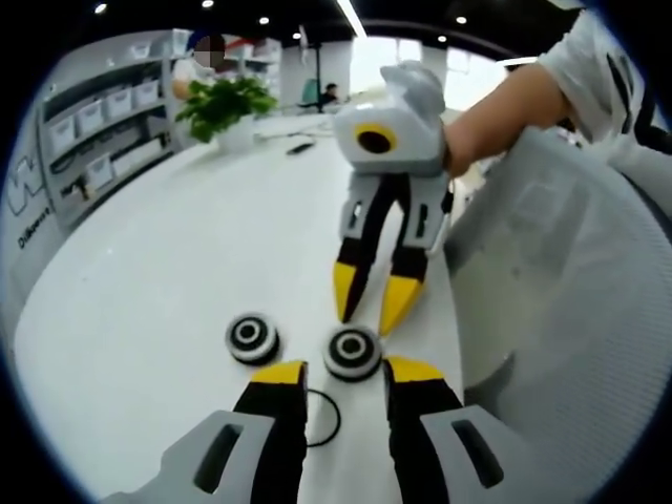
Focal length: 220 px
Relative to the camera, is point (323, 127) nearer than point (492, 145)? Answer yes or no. No
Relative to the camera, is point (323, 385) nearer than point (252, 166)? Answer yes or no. Yes
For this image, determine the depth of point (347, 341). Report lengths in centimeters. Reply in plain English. From the lens, point (347, 341) is about 14.9 cm away.
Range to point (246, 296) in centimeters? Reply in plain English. The distance from the camera to point (246, 296) is 20.1 cm.
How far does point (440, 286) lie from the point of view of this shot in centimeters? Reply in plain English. Point (440, 286) has a depth from the camera of 21.3 cm.
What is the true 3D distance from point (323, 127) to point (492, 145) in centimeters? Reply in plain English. The direct distance between point (323, 127) and point (492, 145) works out to 92.2 cm.
